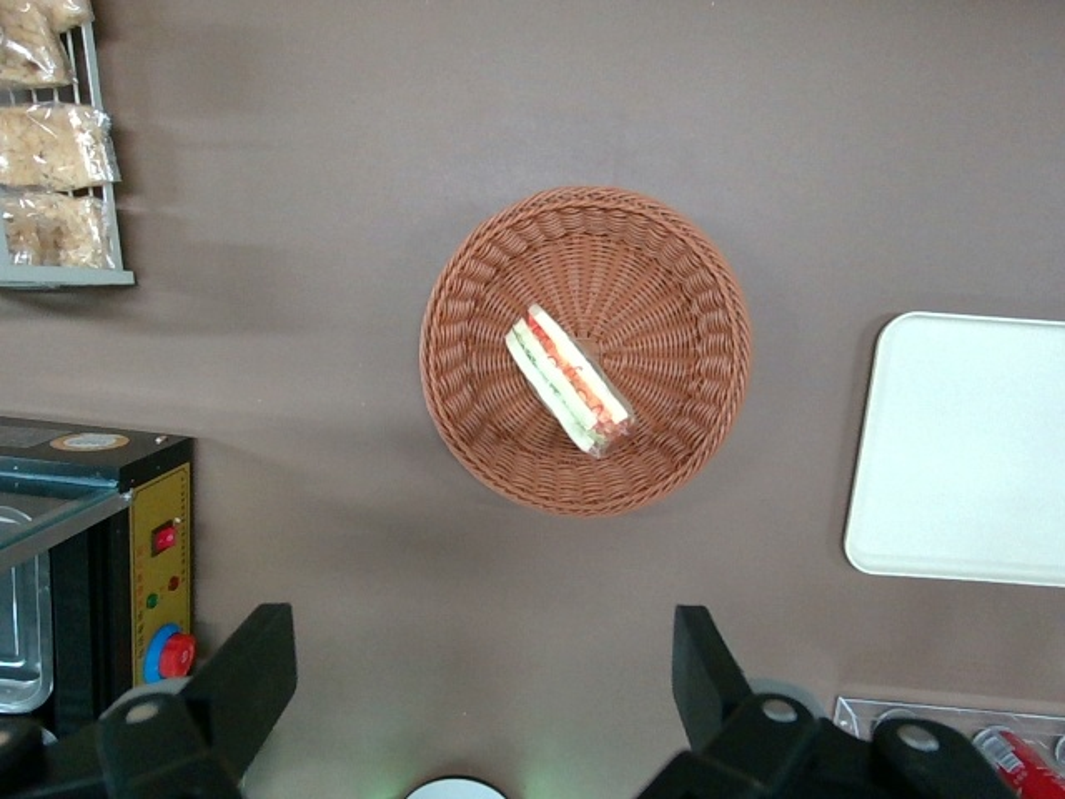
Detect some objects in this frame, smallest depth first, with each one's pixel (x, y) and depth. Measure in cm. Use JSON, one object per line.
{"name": "wrapped sandwich", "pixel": [591, 411], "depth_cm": 51.9}
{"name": "black toaster oven", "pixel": [97, 530], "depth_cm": 52.8}
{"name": "bagged bread", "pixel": [59, 147], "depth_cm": 56.6}
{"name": "gray wire rack", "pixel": [79, 44], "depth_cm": 57.4}
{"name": "bagged bread", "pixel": [42, 228], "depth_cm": 57.6}
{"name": "brown wicker basket", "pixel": [644, 290], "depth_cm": 59.8}
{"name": "white tray", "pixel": [960, 473], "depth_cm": 63.8}

